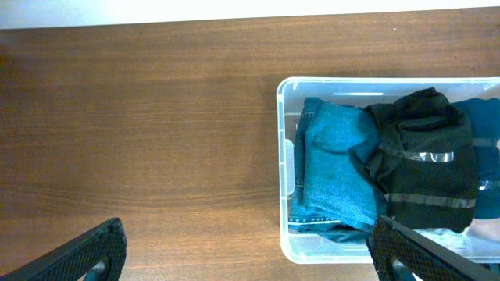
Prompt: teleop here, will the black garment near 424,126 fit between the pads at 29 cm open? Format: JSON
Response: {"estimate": true}

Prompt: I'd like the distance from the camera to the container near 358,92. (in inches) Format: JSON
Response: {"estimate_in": 17.2}

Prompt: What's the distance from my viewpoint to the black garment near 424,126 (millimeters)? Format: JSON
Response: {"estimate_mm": 373}

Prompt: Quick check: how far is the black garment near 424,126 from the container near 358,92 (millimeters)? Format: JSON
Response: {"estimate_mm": 115}

